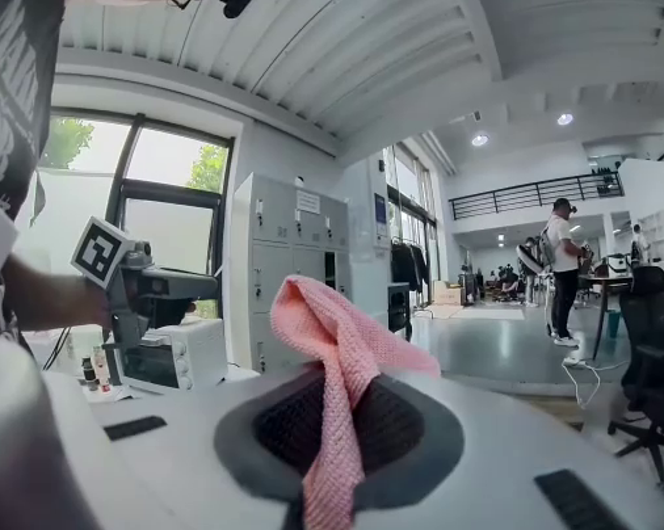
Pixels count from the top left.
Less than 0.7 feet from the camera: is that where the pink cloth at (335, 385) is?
yes

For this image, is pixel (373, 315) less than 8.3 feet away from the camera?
yes

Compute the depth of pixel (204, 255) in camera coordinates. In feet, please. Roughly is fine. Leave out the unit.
5

